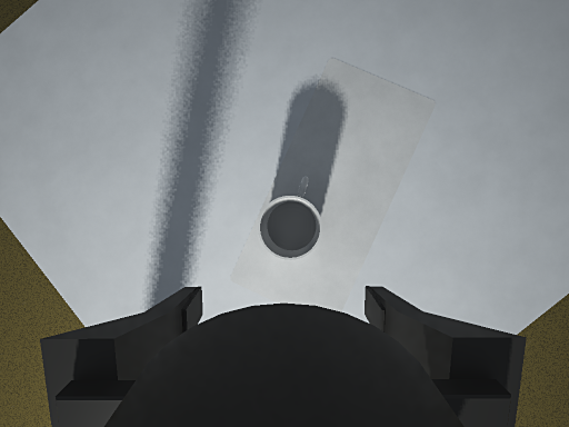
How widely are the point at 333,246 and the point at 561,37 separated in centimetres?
52.7

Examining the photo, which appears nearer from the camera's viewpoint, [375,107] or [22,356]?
[375,107]

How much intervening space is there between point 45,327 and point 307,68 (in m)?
1.655

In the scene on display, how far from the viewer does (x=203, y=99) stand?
548mm

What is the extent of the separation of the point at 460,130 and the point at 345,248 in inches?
11.18

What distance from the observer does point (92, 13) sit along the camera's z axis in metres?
0.561

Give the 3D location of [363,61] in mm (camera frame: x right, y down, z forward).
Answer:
(139, -266, 536)

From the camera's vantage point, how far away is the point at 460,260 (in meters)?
0.522

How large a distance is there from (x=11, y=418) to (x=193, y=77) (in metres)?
1.853

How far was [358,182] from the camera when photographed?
532 mm

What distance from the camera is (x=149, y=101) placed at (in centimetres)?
55.3

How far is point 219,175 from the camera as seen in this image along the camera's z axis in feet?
1.785

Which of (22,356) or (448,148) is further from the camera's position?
(22,356)

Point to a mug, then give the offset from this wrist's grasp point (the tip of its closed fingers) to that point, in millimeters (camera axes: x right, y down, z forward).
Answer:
[290,226], offset (11, -18, 391)

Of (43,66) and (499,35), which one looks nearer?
(499,35)

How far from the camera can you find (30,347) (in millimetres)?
1425

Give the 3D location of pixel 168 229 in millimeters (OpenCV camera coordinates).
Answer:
(-208, 29, 547)

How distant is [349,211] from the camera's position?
53.2 cm
